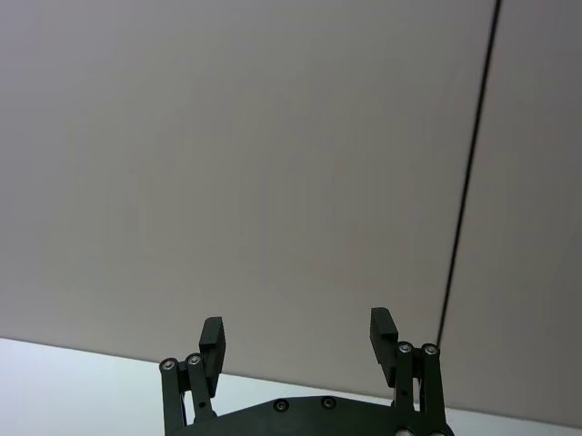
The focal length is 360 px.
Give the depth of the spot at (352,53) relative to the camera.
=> 0.280 meters
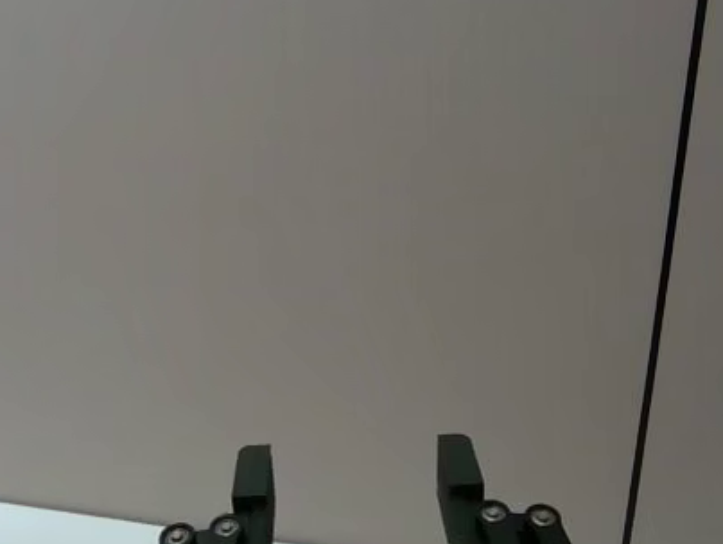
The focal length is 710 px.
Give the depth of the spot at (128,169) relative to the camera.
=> 0.405 meters
